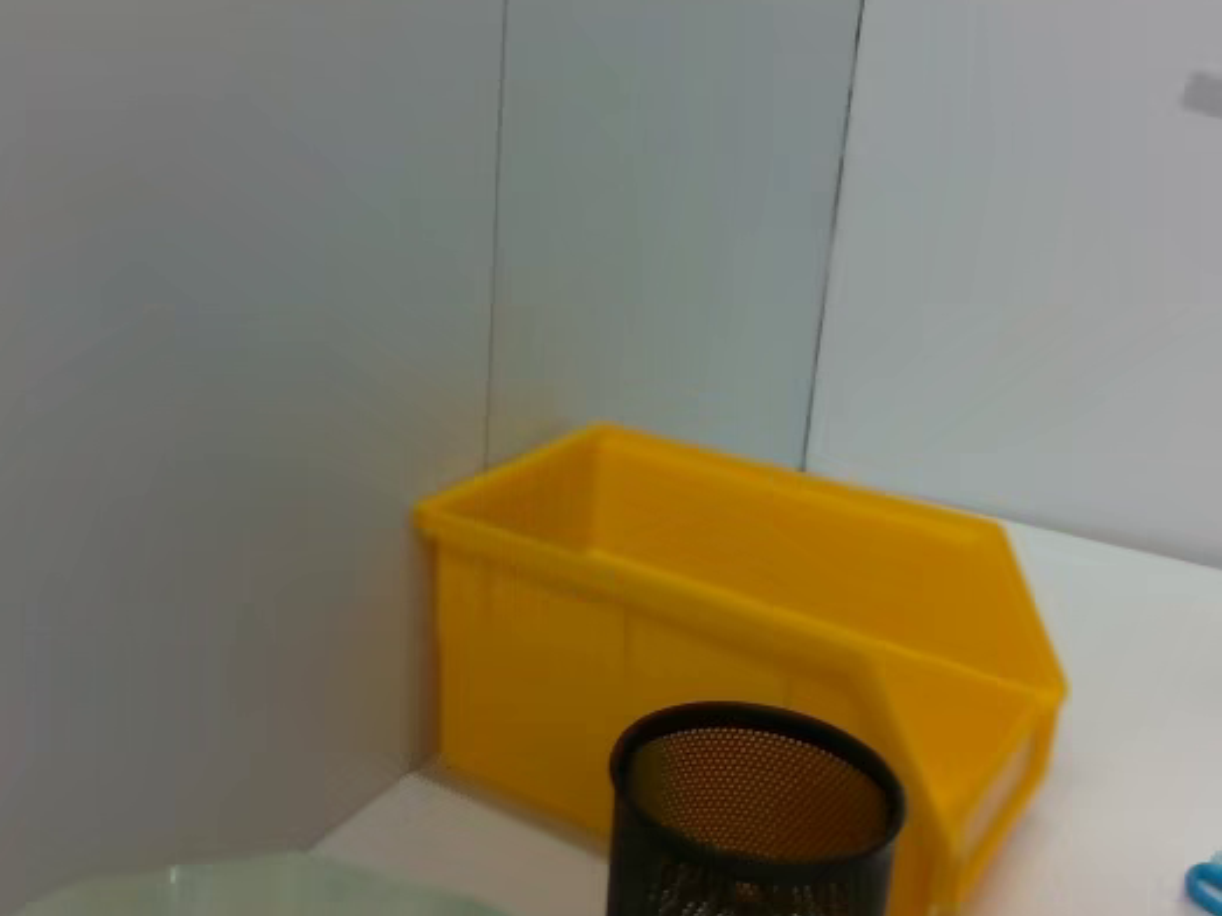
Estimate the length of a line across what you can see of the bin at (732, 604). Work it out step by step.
Real size ≈ 24.9 cm
Edge pixels: (428, 565), (1046, 766)
Size in pixels = √((1046 - 428)² + (766 - 565)²) = 650 px
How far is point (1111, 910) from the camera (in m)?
0.528
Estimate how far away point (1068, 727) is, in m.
0.657
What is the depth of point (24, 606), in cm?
39.9
